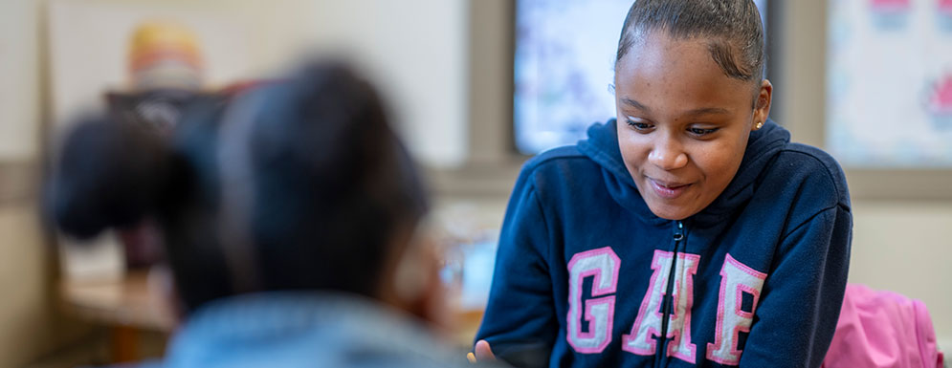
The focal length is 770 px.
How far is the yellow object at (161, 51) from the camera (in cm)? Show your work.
Edge pixels: (128, 55), (203, 55)
Physical size ≈ 26.8 cm
Size in the image = 203 - 128 = 75 px
Depth = focal length * physical size / size in the image = 770 * 26.8 / 75 = 275.1 cm
